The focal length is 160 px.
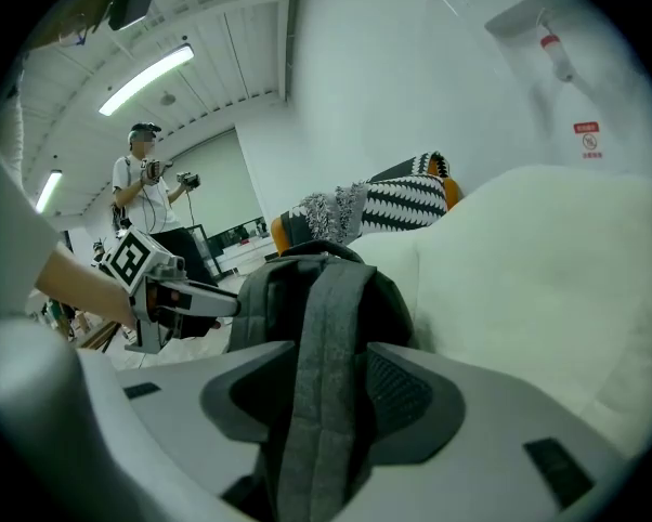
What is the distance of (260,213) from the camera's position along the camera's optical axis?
286.6 centimetres

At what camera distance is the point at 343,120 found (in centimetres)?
106.9

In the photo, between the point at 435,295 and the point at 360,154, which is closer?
the point at 435,295

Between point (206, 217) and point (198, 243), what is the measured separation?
22.84 inches

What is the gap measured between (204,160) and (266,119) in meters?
1.391

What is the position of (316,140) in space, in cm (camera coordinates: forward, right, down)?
(179.6, -12.4, -155.1)

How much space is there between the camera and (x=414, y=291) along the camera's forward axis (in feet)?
0.618

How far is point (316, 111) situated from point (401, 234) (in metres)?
2.051

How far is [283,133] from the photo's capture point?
7.789 ft

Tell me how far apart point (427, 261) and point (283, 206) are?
113.83 inches

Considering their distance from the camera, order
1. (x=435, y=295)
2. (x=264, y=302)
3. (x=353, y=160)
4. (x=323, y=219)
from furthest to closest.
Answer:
(x=353, y=160) → (x=323, y=219) → (x=264, y=302) → (x=435, y=295)

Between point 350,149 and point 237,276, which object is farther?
point 237,276

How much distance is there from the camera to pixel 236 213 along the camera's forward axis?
9.064 feet

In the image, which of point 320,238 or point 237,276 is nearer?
point 320,238

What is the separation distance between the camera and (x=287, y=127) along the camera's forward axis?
2352mm

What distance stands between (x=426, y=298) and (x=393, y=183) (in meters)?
0.390

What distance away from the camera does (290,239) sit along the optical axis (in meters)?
0.423

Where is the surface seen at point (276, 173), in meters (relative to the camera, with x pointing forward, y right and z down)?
(2.565, -0.862, -1.518)

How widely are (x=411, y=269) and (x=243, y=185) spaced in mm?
3259

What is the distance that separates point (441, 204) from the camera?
1.407 ft

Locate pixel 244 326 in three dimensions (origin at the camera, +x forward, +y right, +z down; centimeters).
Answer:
(18.7, -10.5, 8.4)

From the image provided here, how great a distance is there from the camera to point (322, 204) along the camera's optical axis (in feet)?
1.322

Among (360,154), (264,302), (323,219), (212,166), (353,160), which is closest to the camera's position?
(264,302)
